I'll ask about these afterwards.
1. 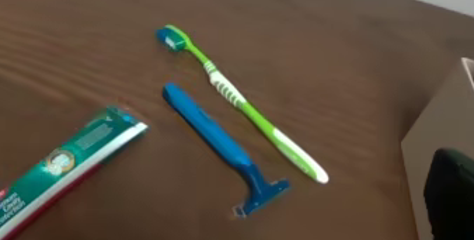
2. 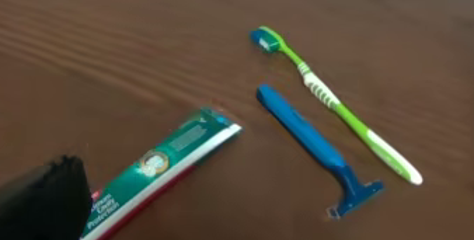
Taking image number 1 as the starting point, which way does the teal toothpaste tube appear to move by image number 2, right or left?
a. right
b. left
a

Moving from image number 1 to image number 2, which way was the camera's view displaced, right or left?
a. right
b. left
b

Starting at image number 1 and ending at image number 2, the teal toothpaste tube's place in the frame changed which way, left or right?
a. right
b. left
a

